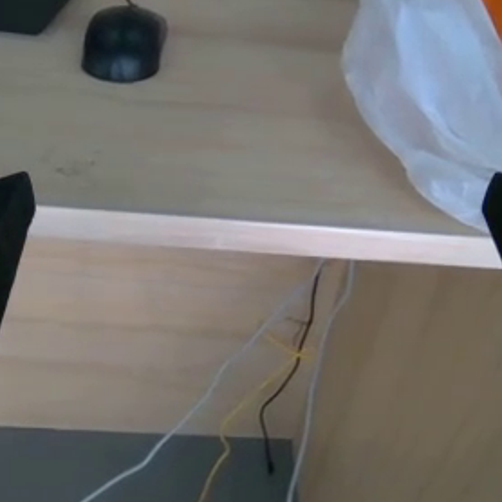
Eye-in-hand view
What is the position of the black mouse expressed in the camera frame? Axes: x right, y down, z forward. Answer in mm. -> (-58, -117, 372)
